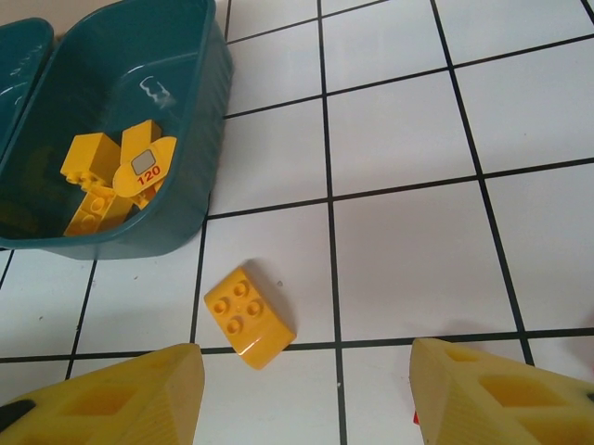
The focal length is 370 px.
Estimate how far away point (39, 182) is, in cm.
30.5
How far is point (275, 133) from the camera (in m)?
0.303
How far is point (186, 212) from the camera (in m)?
0.251
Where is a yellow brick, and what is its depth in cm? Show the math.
Location: (250, 317)
Opposite edges: (219, 284), (275, 355)
Size in the image = √((275 − 219)² + (355 − 284)²) = 90 px
True size ≈ 5.8 cm
Distance from the camera = focal length × true size / size in the image = 370 × 5.8 / 90 = 23.8 cm
